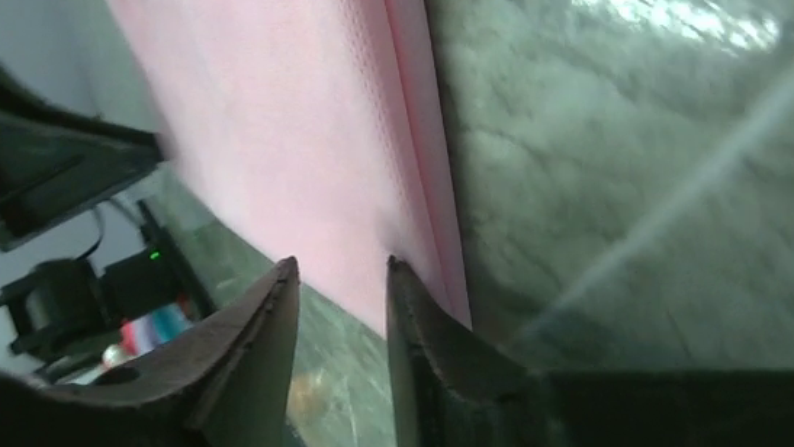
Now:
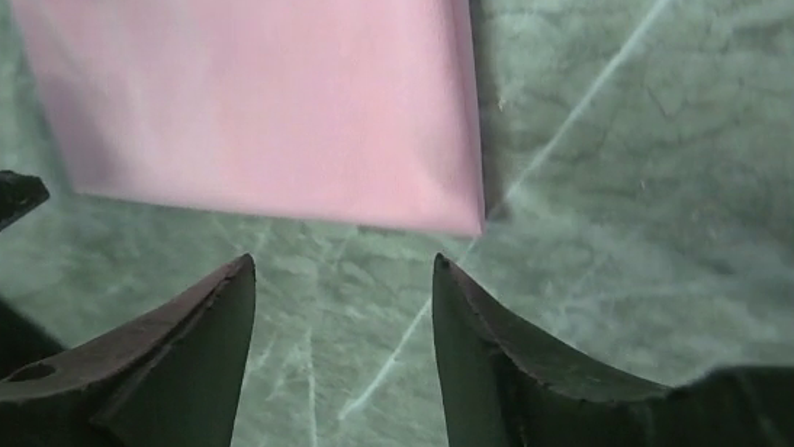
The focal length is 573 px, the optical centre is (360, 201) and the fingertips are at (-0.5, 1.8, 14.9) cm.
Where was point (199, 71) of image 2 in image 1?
[223, 107]
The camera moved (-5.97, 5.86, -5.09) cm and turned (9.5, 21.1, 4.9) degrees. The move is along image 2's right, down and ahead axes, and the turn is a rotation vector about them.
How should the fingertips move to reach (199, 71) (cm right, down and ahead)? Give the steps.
In image 1: (223, 107)
Lens distortion: small
With the camera's turn undone = (223, 107) rotated by (-9.5, -21.1, -4.9) degrees = (-36, 220)
Disparity in x = -36 - 199 = -235 px
Pixels from centre = -36 - 360 = -396 px
Depth = (focal length * move right - pixels from centre * move ahead) / disparity = (573 * (-5.97) - (-396) * (-5.09)) / (-235) = (-3420.81 - 2015.64) / (-235) = -5436.45 / (-235) = 23.1 cm
Right of the camera = (x - centre x) * depth / focal length = (199 - 360) * 23.1 / 573 = -6.5 cm
Down from the camera = (y - centre y) * depth / focal length = (71 - 201) * 23.1 / 573 = -5.2 cm
Offset = (right, down, depth) - fingertips = (-6.5, -5.2, 23.1) - (-0.5, 1.8, 14.9) = (-6.0, -7.0, 8.2) cm
Between the fingers? no
